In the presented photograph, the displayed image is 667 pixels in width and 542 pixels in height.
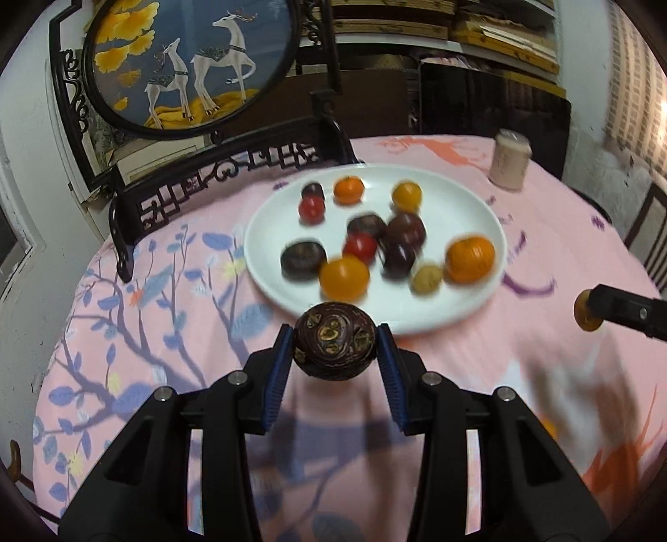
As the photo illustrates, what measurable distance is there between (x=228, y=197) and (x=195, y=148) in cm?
78.6

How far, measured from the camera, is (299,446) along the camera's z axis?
13.1 cm

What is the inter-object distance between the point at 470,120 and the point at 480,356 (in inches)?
92.03

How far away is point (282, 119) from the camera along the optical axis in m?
0.93

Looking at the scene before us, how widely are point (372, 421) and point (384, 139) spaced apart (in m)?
0.51

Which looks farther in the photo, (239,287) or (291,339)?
(239,287)

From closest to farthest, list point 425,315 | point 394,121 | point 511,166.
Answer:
point 425,315
point 511,166
point 394,121

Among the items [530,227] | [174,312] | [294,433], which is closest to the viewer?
[294,433]

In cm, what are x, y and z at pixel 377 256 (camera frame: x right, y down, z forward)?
(4.2, -0.7, 23.8)

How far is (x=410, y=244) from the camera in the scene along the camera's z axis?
0.690ft

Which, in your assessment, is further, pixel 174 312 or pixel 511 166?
pixel 511 166

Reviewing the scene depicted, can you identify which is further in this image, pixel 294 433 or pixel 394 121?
pixel 394 121

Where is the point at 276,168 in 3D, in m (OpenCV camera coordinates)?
(-0.094, -0.159, 0.398)

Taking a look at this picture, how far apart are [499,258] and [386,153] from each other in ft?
1.07

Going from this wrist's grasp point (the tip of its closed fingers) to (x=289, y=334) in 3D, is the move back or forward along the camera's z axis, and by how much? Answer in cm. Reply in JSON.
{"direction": "back", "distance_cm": 2.0}

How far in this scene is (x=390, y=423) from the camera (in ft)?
0.45

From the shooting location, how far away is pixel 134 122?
0.21 metres

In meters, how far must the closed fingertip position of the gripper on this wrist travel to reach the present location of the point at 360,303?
0.07

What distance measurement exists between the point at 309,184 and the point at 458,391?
0.891 ft

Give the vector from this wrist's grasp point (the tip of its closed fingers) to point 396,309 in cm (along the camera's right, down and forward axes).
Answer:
(5.0, 0.1, 6.3)

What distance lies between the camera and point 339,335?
0.11 meters

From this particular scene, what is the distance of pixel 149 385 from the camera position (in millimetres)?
159

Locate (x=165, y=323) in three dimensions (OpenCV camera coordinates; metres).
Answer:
(-0.162, 0.057, 0.205)

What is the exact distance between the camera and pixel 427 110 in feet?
2.88

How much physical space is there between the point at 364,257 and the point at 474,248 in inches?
3.61

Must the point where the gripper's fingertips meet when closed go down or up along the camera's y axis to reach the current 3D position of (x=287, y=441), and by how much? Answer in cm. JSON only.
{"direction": "down", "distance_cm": 7.8}

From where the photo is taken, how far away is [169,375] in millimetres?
166
